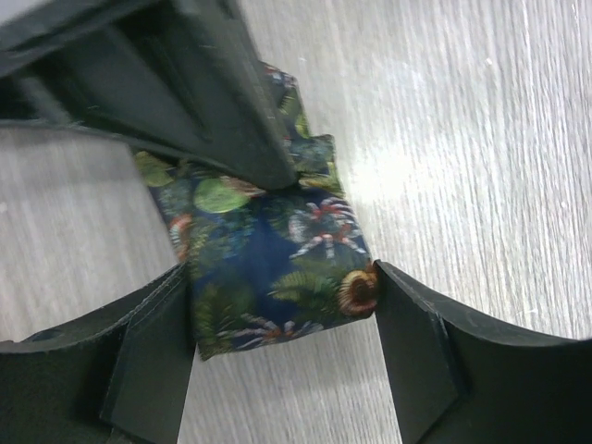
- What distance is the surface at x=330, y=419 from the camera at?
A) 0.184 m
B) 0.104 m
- A
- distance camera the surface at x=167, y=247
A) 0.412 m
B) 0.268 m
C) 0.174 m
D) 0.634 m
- C
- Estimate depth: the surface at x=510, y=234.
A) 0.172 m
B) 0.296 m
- A
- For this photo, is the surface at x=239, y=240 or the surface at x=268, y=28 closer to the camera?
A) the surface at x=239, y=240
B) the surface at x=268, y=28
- A
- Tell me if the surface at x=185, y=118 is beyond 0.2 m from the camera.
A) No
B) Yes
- A
